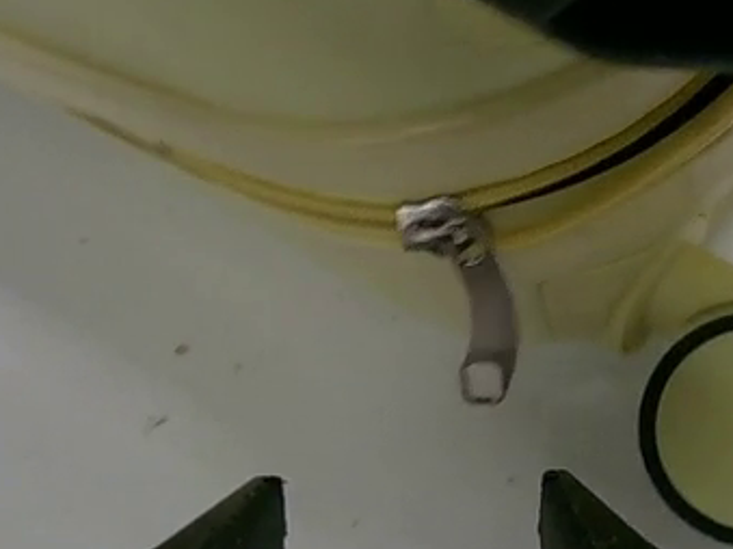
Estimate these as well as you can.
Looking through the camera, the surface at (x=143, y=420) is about 30.3 cm away.
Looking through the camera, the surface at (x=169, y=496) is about 28.7 cm away.
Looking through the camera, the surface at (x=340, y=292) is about 29.6 cm away.
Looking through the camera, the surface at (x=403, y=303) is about 28.0 cm away.
